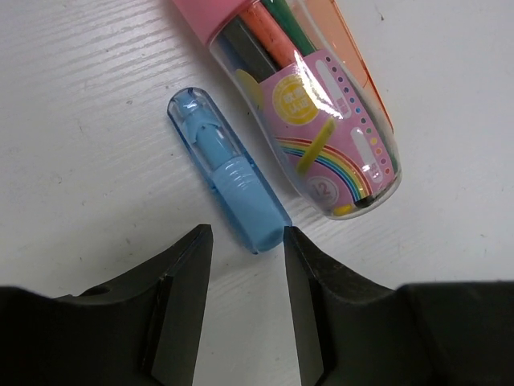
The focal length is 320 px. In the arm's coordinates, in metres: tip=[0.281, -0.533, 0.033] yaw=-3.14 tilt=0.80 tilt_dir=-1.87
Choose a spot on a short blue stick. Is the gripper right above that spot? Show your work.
Short blue stick: at (229, 172)
Spot straight below the gripper: (246, 231)
Offset right in the picture ≈ -0.009 m
Offset up in the picture ≈ 0.029 m
Picture right, in the arm's axes = (cos(yaw), sin(yaw)) = (cos(-3.14), sin(-3.14)) = (-1.000, -0.002)
Picture up, in the arm's axes = (-sin(yaw), cos(yaw)) = (0.002, -1.000)
Move = offset right × picture right + offset up × picture up = -0.009 × (-1.000, -0.002) + 0.029 × (0.002, -1.000) = (0.009, -0.029) m
New position = tip + move = (0.281, -0.533) + (0.009, -0.029) = (0.290, -0.562) m
Length of the move = √(0.009² + (-0.029)²) = 0.030 m
Lined up (within 0.02 m)? 0.030 ≥ 0.02, so no
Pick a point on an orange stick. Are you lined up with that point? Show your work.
Orange stick: at (353, 48)
Spot straight below the gripper: (246, 231)
Offset right in the picture ≈ 0.053 m
Offset up in the picture ≈ 0.087 m
Picture right, in the arm's axes = (cos(yaw), sin(yaw)) = (cos(-3.14), sin(-3.14)) = (-1.000, -0.002)
Picture up, in the arm's axes = (-sin(yaw), cos(yaw)) = (0.002, -1.000)
Move = offset right × picture right + offset up × picture up = 0.053 × (-1.000, -0.002) + 0.087 × (0.002, -1.000) = (-0.053, -0.087) m
New position = tip + move = (0.281, -0.533) + (-0.053, -0.087) = (0.228, -0.620) m
Length of the move = √((-0.053)² + (-0.087)²) = 0.102 m
Lined up (within 0.02 m)? 0.102 ≥ 0.02, so no
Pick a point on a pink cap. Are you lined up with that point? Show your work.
Pink cap: at (210, 13)
Spot straight below the gripper: (246, 231)
Offset right in the picture ≈ -0.019 m
Offset up in the picture ≈ 0.085 m
Picture right, in the arm's axes = (cos(yaw), sin(yaw)) = (cos(-3.14), sin(-3.14)) = (-1.000, -0.002)
Picture up, in the arm's axes = (-sin(yaw), cos(yaw)) = (0.002, -1.000)
Move = offset right × picture right + offset up × picture up = -0.019 × (-1.000, -0.002) + 0.085 × (0.002, -1.000) = (0.019, -0.085) m
New position = tip + move = (0.281, -0.533) + (0.019, -0.085) = (0.300, -0.618) m
Length of the move = √(0.019² + (-0.085)²) = 0.087 m
Lined up (within 0.02 m)? 0.087 ≥ 0.02, so no
